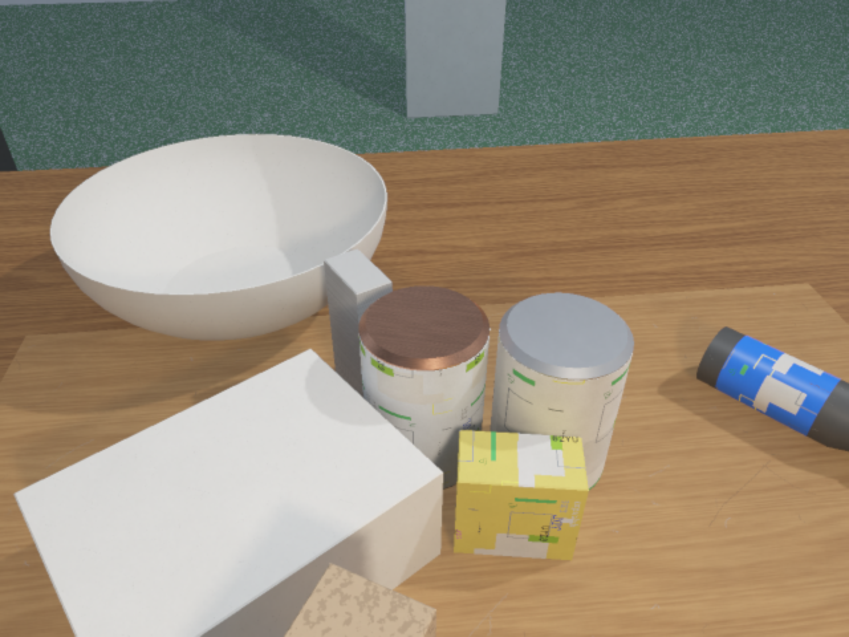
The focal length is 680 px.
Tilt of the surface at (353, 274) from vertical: 90 deg
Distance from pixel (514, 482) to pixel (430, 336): 3.5 inches
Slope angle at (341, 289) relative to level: 89 deg
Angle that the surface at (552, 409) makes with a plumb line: 0 deg
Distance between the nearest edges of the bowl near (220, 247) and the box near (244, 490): 2.2 inches
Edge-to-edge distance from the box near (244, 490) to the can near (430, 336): 0.2 inches
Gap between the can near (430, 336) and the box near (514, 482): 0.3 inches
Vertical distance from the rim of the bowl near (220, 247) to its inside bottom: 3.3 inches
